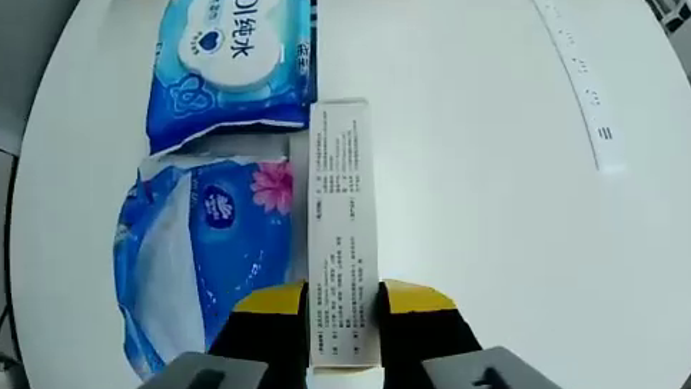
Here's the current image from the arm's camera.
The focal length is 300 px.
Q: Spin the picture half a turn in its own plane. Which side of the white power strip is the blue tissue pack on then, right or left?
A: Right.
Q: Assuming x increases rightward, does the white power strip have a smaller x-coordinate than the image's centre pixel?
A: No.
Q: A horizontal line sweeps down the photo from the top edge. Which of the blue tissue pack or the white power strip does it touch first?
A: The white power strip.
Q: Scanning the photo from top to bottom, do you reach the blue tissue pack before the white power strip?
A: No.
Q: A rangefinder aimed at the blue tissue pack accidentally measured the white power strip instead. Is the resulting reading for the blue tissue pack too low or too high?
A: Too high.
